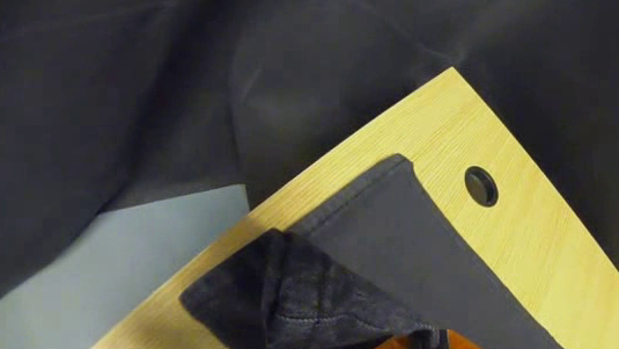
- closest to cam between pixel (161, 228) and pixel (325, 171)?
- Pixel (325, 171) is closer.
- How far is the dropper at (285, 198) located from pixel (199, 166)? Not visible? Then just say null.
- null
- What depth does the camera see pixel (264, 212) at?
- The depth is 11.0 in.
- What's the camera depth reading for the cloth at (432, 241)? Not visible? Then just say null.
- Maybe 12.9 in.
